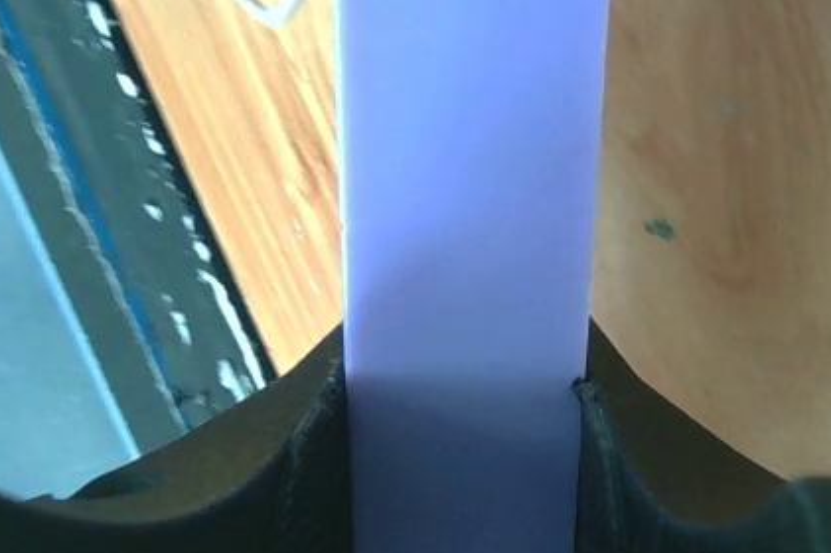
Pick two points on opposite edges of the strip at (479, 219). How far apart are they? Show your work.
Real span ≈ 2.9 cm
Edges: (344, 219), (593, 219)
Span in pixels = 593 - 344 = 249 px
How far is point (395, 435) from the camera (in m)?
0.106
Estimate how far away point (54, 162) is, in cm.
32.2
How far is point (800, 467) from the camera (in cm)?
15.7
